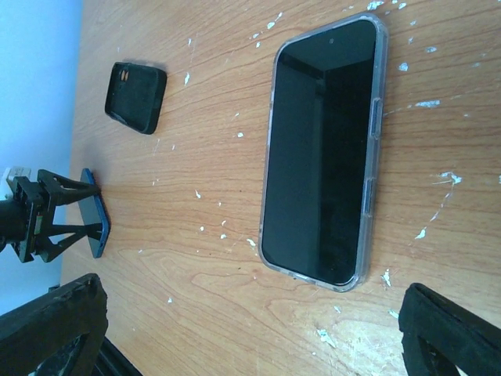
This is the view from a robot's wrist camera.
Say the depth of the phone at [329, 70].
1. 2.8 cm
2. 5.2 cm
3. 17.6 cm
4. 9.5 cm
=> 3
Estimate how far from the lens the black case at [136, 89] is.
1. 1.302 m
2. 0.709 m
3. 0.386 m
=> 3
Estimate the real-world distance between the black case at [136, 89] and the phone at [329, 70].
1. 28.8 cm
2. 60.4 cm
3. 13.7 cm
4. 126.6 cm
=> 1
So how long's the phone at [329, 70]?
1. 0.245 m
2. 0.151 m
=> 2
